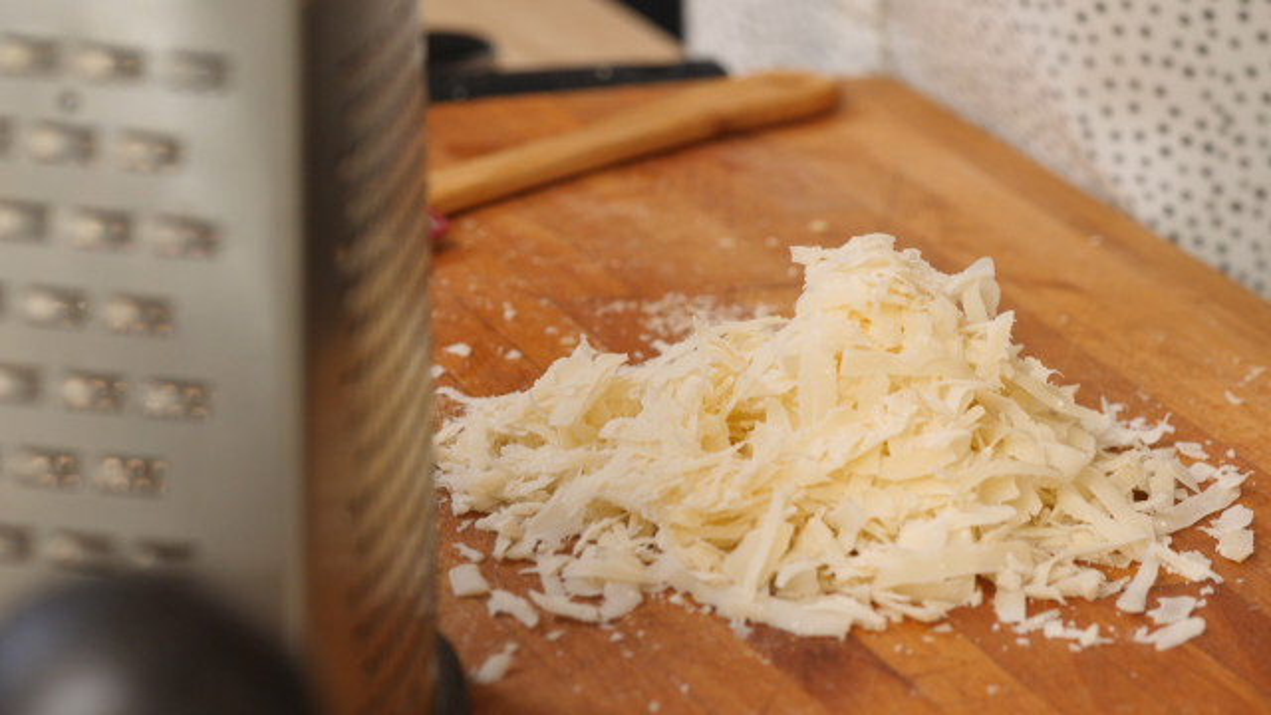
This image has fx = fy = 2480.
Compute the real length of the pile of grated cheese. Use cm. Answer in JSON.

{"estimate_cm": 15}

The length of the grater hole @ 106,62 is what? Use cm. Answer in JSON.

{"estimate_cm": 1}

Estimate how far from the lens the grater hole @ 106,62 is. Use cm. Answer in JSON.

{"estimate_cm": 35}

